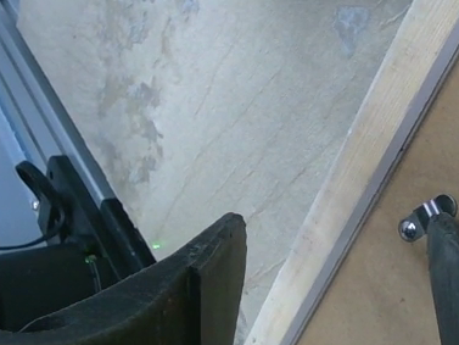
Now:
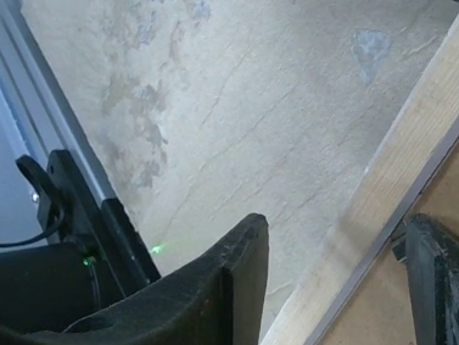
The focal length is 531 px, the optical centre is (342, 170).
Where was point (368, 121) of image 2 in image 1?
[352, 93]
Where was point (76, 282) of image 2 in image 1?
[78, 279]
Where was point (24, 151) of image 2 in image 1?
[24, 159]
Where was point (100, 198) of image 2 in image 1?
[99, 198]
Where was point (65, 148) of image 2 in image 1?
[63, 153]
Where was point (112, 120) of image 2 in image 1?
[108, 121]
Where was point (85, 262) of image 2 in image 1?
[87, 260]
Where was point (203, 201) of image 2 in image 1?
[200, 190]
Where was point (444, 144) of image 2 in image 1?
[421, 100]
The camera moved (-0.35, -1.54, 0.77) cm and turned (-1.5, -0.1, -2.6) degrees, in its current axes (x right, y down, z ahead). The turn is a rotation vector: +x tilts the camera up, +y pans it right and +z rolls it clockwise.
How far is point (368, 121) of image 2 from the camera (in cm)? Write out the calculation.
Match in image 1: (352, 93)
Lens distortion: small
Without the rotation = (352, 93) rotated by (1.5, 0.1, 2.6) degrees = (357, 79)
Shift in y = 79 - 121 = -42 px
Pixels from centre = 79 - 170 = -91 px
Depth = (focal length * move down - pixels from centre * move ahead) / shift = (531 * (-1.54) - (-91) * 0.77) / (-42) = (-817.74 - (-70.07)) / (-42) = -747.67 / (-42) = 17.8 cm
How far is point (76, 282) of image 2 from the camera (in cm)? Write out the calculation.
Match in image 1: (78, 279)
Lens distortion: small
Without the rotation = (78, 279) rotated by (1.5, 0.1, 2.6) degrees = (76, 253)
Shift in y = 253 - 282 = -29 px
Pixels from centre = 253 - 170 = 83 px
Depth = (focal length * move down - pixels from centre * move ahead) / shift = (531 * (-1.54) - 83 * 0.77) / (-29) = (-817.74 - 63.91) / (-29) = -881.65 / (-29) = 30.4 cm
